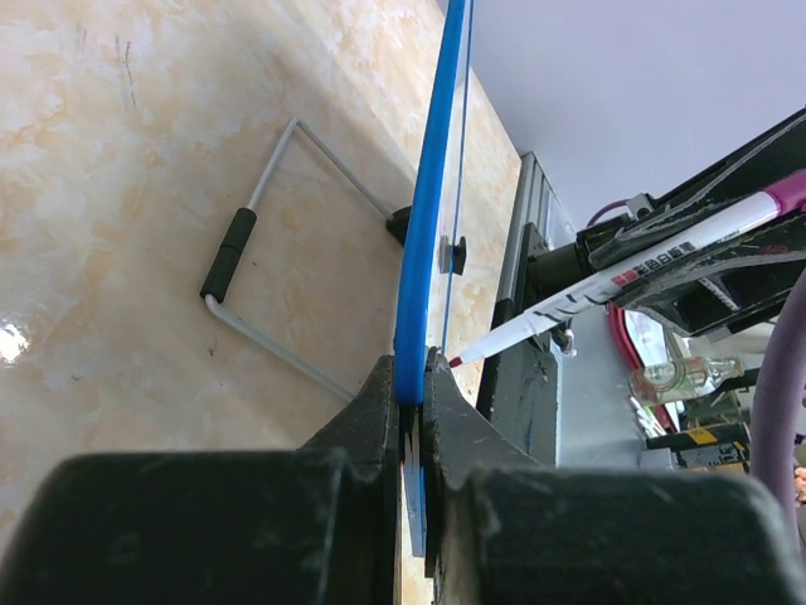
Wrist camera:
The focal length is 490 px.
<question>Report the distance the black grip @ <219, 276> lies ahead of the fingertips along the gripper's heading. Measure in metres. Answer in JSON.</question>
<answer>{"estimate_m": 0.071}</answer>
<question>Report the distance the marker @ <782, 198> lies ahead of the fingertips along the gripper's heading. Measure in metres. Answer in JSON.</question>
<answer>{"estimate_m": 0.054}</answer>
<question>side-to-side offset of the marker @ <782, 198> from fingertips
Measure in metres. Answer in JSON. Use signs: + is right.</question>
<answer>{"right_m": 0.126}</answer>
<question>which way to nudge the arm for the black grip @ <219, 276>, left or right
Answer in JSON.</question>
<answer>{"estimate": "left"}</answer>
